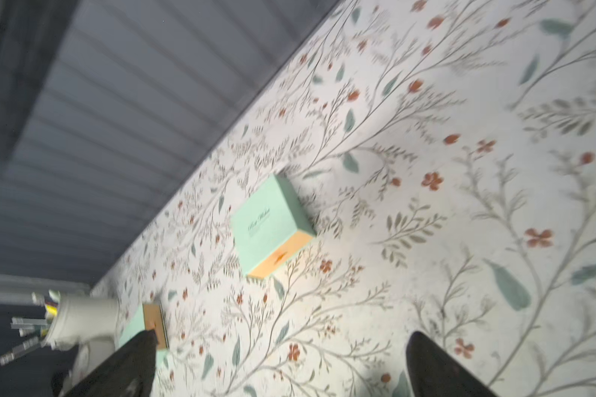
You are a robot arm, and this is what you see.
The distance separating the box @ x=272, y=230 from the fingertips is 20 centimetres.
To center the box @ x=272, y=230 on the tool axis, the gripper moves 1 centimetre left and 7 centimetres down.
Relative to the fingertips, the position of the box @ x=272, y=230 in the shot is higher.
